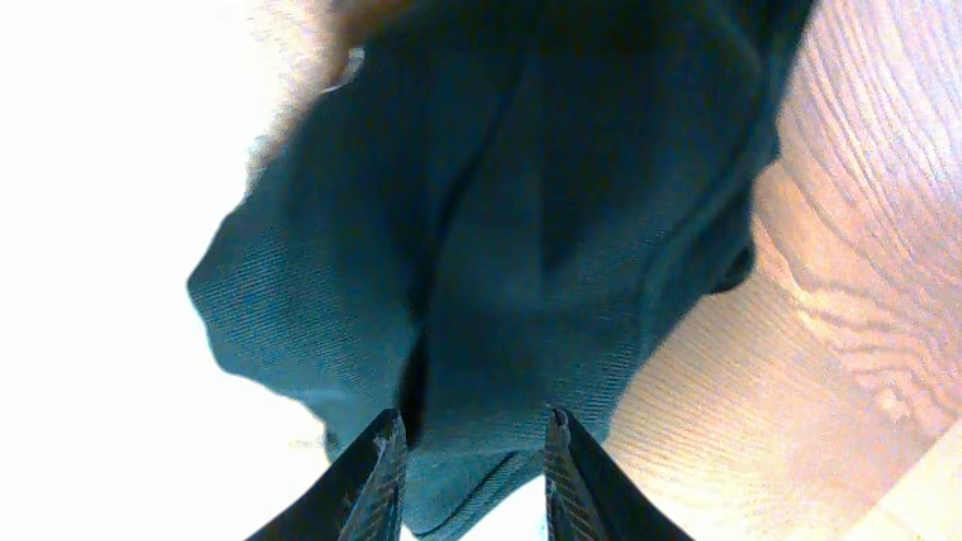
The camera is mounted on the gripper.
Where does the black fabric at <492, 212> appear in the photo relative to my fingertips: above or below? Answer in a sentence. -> The black fabric at <492, 212> appears above the fingertips in the photo.
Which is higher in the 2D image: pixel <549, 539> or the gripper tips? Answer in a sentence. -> In the 2D image, the gripper tips appear higher than pixel <549, 539>.
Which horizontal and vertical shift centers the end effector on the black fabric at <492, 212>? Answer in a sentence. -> Move the gripper 0.4 cm right and 2.4 cm up.
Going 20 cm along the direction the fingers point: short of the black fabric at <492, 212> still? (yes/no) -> No
